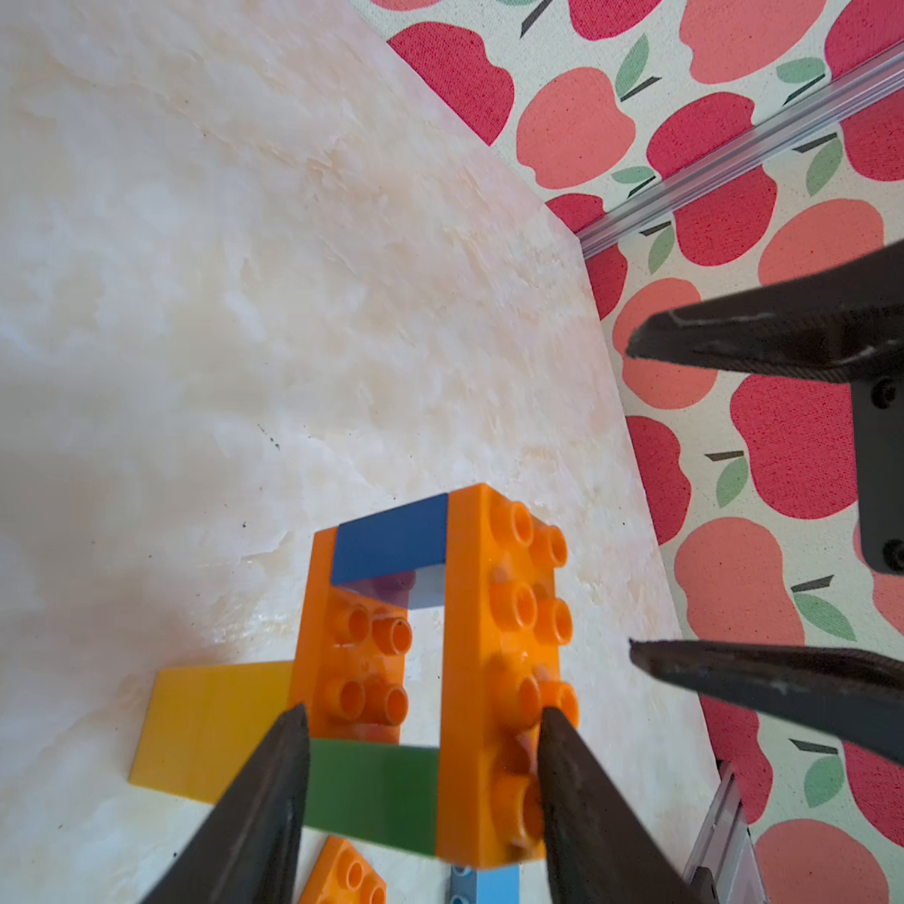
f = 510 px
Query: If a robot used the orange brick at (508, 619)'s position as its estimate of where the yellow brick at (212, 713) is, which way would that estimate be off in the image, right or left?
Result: right
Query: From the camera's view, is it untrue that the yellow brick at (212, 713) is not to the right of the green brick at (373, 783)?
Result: no
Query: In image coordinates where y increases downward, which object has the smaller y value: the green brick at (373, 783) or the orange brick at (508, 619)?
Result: the orange brick
